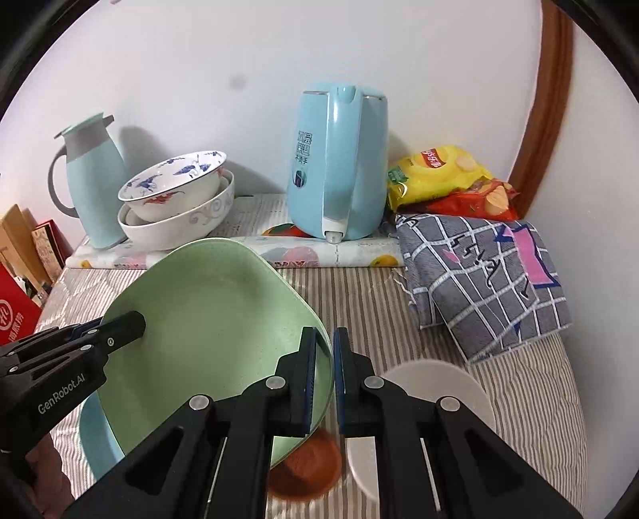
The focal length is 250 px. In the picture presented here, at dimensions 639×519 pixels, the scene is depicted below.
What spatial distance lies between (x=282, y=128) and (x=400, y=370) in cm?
39.3

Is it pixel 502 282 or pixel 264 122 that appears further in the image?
pixel 264 122

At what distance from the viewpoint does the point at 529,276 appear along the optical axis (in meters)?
0.257

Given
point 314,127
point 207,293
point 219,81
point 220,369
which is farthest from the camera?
point 219,81

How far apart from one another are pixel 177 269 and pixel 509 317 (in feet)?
1.152

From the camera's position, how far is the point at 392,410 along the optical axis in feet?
0.207

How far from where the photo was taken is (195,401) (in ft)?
0.205

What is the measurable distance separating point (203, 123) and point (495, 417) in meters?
0.595

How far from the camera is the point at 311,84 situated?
0.309 metres

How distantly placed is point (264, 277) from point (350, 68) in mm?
367

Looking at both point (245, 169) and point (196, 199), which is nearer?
point (196, 199)

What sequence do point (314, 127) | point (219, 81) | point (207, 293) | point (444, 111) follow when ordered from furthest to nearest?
point (444, 111) → point (219, 81) → point (314, 127) → point (207, 293)

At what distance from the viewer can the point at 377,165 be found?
28.3 centimetres

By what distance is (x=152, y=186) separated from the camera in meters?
0.334

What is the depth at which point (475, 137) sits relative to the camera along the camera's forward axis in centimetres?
37.0

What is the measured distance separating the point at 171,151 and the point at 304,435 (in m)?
0.492

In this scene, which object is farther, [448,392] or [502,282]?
[502,282]

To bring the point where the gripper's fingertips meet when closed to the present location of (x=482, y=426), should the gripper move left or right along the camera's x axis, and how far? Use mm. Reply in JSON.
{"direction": "right", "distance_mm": 45}

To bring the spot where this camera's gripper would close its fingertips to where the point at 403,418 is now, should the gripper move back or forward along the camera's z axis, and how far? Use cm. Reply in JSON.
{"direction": "back", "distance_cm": 7.0}

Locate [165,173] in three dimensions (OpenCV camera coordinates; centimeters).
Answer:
(-28.5, -17.7, 34.8)

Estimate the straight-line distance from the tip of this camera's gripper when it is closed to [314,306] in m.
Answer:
0.150

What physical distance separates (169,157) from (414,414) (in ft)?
1.685

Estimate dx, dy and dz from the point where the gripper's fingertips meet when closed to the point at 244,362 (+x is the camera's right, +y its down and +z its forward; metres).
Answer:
(-0.050, 0.019, 0.008)

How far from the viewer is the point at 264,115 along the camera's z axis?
0.342m

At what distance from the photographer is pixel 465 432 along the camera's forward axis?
51 mm

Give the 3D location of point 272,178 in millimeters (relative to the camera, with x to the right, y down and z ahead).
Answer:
(-97, -175, 428)

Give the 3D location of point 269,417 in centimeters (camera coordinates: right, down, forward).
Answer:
(-1.7, 4.4, 6.4)
